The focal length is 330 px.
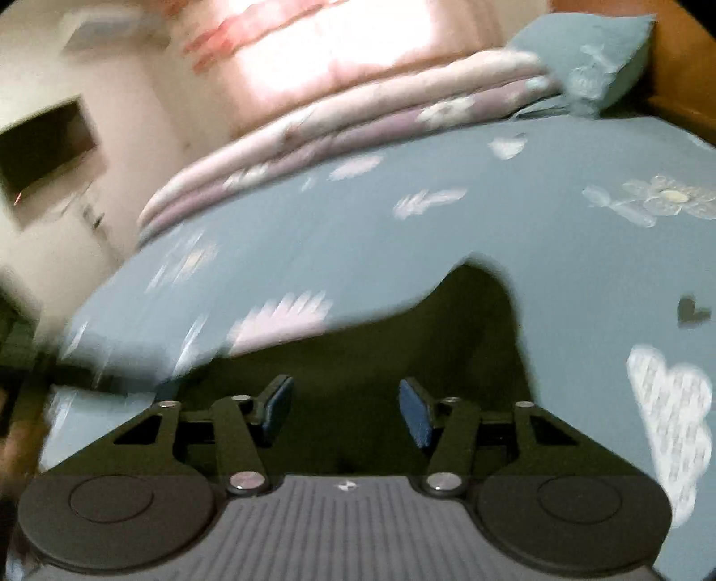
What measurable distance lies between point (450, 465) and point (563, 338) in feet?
0.715

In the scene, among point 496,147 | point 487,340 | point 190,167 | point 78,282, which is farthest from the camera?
point 78,282

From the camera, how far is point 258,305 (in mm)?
442

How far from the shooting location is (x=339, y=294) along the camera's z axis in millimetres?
389

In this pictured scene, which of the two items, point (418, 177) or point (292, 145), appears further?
point (292, 145)

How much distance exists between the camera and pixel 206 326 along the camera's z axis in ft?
1.486

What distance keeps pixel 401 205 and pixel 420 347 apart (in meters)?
0.364

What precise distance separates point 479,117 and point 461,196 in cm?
56.6

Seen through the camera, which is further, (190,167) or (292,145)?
(190,167)

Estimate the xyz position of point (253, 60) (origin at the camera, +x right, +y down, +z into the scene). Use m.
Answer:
(-0.748, -1.937, 1.992)

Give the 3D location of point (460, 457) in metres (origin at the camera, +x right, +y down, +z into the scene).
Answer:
(0.024, 0.033, 0.065)

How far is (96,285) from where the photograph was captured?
1547mm

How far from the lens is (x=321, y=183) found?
0.809 metres

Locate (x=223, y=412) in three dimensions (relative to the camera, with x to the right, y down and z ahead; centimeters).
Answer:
(-3.5, 2.9, 8.5)

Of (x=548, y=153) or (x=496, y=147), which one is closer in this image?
(x=548, y=153)

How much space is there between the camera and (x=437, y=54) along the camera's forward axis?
178.3 centimetres

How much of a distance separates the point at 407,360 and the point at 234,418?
0.140m

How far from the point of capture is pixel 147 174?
1950mm

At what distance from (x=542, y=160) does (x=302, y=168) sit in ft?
2.611

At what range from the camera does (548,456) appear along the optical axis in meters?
0.062

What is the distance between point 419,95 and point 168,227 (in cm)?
114.2

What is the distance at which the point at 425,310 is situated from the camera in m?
0.240

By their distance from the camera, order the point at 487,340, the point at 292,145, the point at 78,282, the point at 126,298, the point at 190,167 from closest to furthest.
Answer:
the point at 487,340 < the point at 126,298 < the point at 292,145 < the point at 190,167 < the point at 78,282
